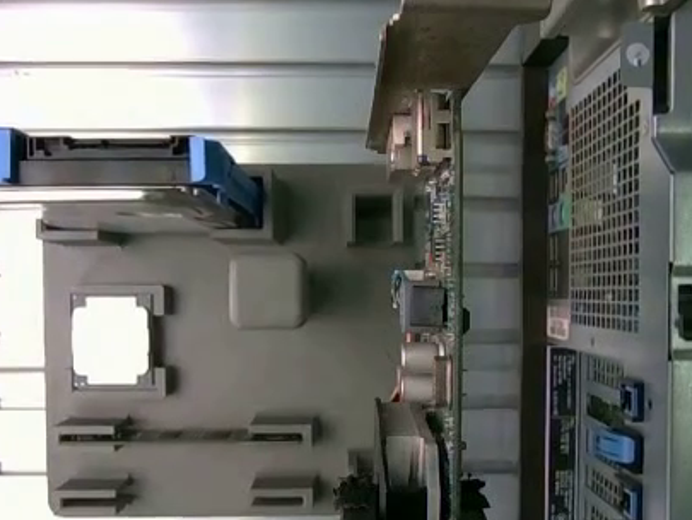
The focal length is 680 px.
<question>In terms of depth, which comes first from the camera: the spot at (263, 363) or the case wall seen at (605, 233)? Answer in a sentence.</question>
<answer>The case wall seen at (605, 233) is the nearer one.</answer>
<question>I'd like the distance from the camera to the gpu seen at (429, 320). Tell me briefly.</question>
<answer>149 millimetres, roughly.</answer>
<question>In this picture, how far from the camera is the spot at (298, 413)? Tell me briefly.</question>
<answer>Approximately 396 millimetres.</answer>
<question>How far does the spot at (217, 305) lie from the point of view of this shot? Tell me briefly.</question>
<answer>About 399 millimetres.</answer>
<question>Please report the distance between the lens and the spot at (549, 495). Tell me briefly.</question>
<answer>Somewhere near 378 millimetres.</answer>
<question>Tell me the distance from the viewpoint to the spot at (40, 514). Answer in a sentence.</question>
<answer>It's 405 millimetres away.</answer>
<question>How far does the case wall seen at (605, 233) sit from the gpu seen at (429, 320)? Tell me briefly.</question>
<answer>Roughly 179 millimetres.</answer>
<question>Give me the depth of the spot at (106, 243). Answer in a sentence.</question>
<answer>I'd estimate 385 millimetres.</answer>
